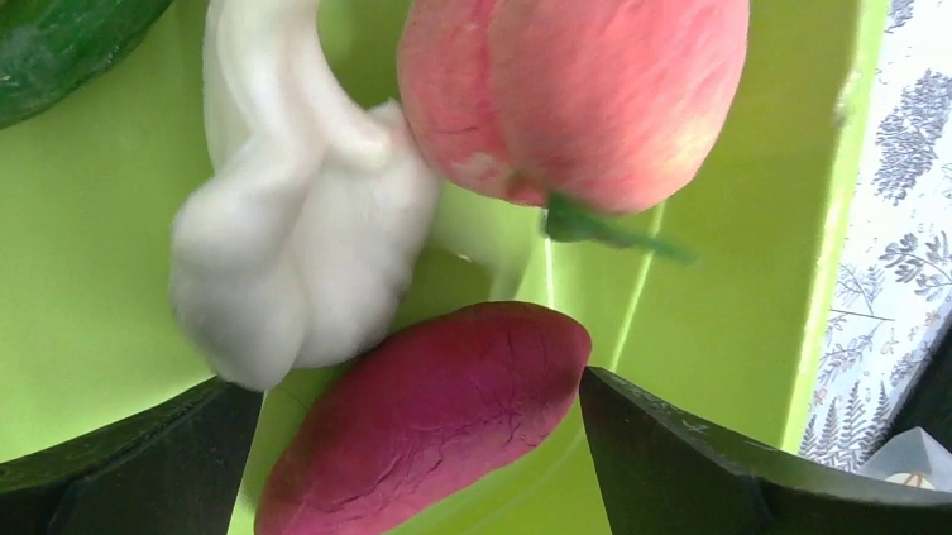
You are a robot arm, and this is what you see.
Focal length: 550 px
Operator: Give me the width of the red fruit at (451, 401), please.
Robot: To fit around the red fruit at (451, 401), the fingers should spread 4.1 centimetres.
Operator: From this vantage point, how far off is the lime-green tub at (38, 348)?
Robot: The estimated depth of the lime-green tub at (38, 348) from the camera is 13.4 centimetres.
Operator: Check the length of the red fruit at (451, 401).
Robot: Taking its longest dimension, the red fruit at (451, 401) measures about 9.8 centimetres.
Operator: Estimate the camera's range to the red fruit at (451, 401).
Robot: The z-distance from the camera to the red fruit at (451, 401) is 13.2 centimetres.
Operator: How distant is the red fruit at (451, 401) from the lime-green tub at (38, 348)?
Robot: Between the lime-green tub at (38, 348) and the red fruit at (451, 401), the distance is 10.4 centimetres.
